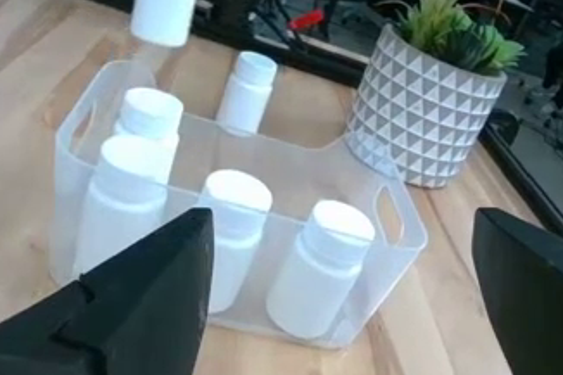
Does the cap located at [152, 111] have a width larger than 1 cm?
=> Yes.
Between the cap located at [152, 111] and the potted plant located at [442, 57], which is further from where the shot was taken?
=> The potted plant.
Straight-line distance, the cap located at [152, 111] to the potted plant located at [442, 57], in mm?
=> ~329 mm.
